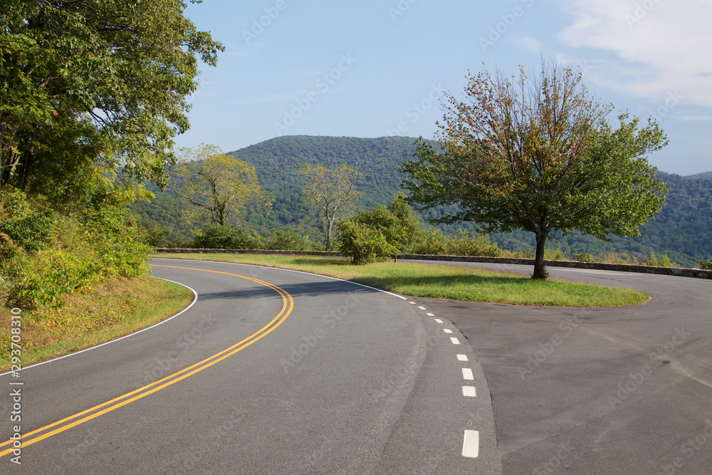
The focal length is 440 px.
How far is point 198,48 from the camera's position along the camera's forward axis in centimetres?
1650

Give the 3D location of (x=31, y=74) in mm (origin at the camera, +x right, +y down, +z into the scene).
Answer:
(-9579, -4816, 13070)

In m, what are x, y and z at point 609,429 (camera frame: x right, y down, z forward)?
(2.92, 2.21, 5.11)

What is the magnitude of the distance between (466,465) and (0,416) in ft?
18.8

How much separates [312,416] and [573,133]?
19625mm

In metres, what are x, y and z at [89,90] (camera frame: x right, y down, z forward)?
(-8.05, -4.43, 13.36)

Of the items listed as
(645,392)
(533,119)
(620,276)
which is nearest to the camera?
(645,392)

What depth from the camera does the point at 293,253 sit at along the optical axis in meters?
49.1

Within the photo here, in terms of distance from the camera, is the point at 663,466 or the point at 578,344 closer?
the point at 663,466

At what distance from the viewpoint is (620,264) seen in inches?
1275

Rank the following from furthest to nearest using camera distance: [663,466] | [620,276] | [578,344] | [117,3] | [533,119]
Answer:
[620,276], [533,119], [117,3], [578,344], [663,466]

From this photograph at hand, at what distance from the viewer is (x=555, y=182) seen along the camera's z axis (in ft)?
67.6

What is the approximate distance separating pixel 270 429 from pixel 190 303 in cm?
1388

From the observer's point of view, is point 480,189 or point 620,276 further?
point 620,276

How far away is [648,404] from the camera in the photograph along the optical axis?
5.92 meters

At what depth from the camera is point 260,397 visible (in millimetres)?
6227

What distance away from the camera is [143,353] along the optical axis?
30.1 ft

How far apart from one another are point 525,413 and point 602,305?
39.5 feet

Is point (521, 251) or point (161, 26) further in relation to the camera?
point (521, 251)

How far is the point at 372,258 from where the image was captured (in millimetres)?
37188

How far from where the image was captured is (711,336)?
10.3 metres

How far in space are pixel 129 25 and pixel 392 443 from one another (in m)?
15.3

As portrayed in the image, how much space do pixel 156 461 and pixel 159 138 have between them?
43.8 feet
